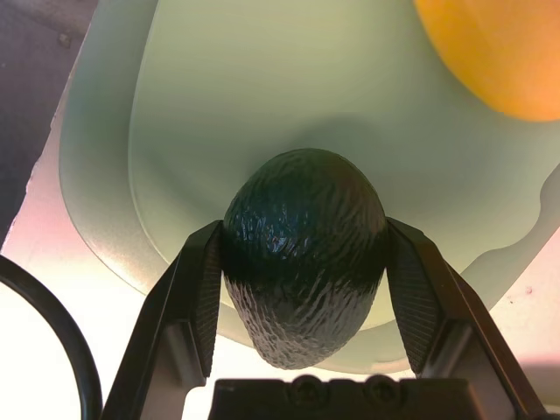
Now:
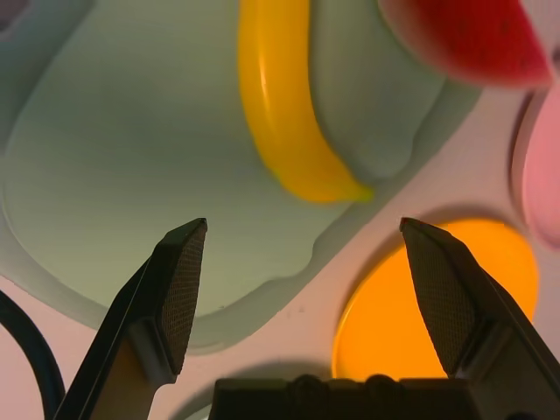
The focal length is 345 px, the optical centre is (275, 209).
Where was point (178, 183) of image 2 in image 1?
[334, 147]
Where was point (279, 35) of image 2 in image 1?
out of view
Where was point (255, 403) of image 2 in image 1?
on the gripper
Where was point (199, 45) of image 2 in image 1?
out of view
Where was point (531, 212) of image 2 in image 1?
out of view
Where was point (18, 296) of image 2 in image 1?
hidden
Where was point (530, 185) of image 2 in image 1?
out of view
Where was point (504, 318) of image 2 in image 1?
on the gripper
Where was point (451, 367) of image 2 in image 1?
on the gripper
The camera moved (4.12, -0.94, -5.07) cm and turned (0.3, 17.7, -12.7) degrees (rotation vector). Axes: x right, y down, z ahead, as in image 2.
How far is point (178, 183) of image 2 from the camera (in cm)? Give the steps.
Match in image 1: (334, 147)
Lens distortion: small
With the camera's turn undone = (334, 147) rotated by (-0.3, -17.7, 12.7) degrees = (239, 152)
Shift in x = 239 − 178 = 61 px
Pixels from centre = 239 − 275 = -36 px
Depth = (focal length × move right − pixels from centre × move ahead) ÷ shift = (345 × 4.12 − (-36) × (-5.07)) ÷ 61 = (1421.4 − 182.52) ÷ 61 = 1238.88 ÷ 61 = 20.3 cm
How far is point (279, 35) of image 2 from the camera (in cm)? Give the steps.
Match in image 1: out of view, so can't triangulate
Depth ≈ 16.6 cm
